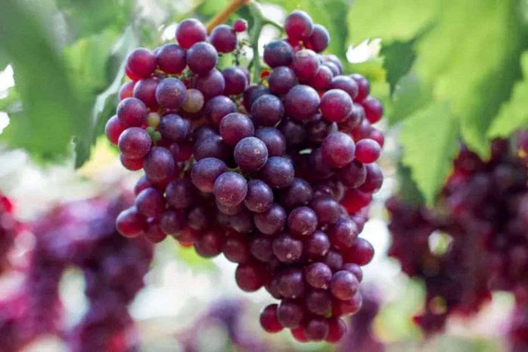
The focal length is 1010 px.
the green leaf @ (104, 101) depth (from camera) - 0.55 meters
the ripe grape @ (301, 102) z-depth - 0.50 meters
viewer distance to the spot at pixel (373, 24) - 0.54 meters
